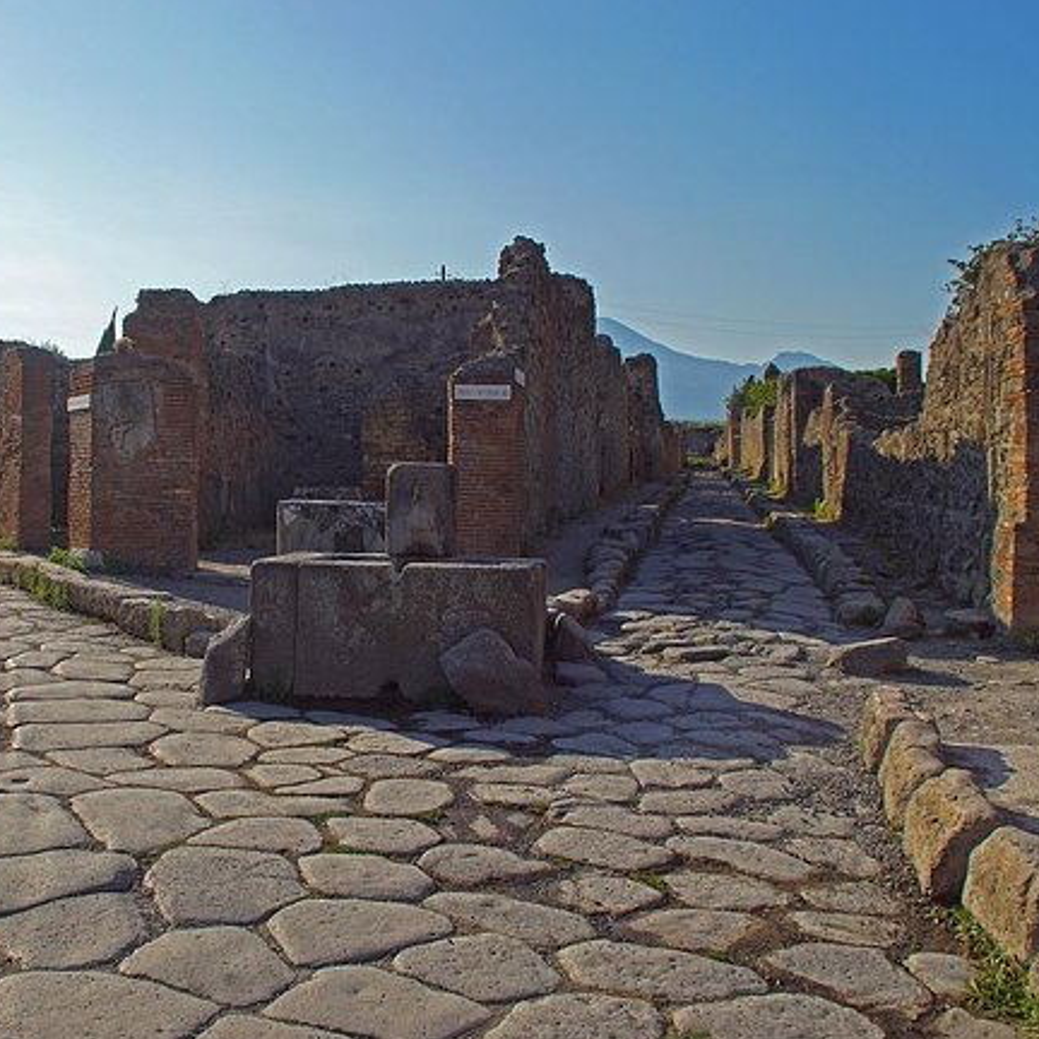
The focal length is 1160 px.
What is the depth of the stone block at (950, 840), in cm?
324.2
